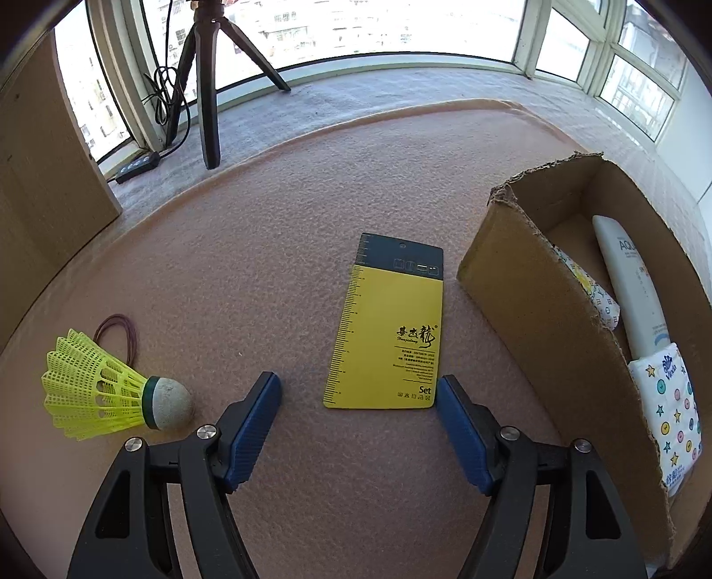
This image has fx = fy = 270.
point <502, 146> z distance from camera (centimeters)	22
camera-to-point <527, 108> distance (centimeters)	31
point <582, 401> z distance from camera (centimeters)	8
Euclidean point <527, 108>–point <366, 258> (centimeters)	44
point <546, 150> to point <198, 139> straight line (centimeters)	41
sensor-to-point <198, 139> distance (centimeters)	24
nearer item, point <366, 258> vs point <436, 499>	point <436, 499>
